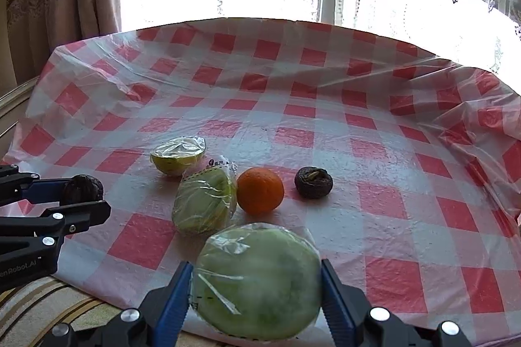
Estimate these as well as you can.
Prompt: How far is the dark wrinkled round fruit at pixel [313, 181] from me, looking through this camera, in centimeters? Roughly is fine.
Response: 25 cm

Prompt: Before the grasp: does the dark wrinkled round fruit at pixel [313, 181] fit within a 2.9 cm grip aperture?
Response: no

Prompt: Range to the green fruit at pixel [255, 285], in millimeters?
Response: 106 mm

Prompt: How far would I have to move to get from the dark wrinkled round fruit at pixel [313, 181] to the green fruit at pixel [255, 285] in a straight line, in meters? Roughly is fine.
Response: 0.17 m

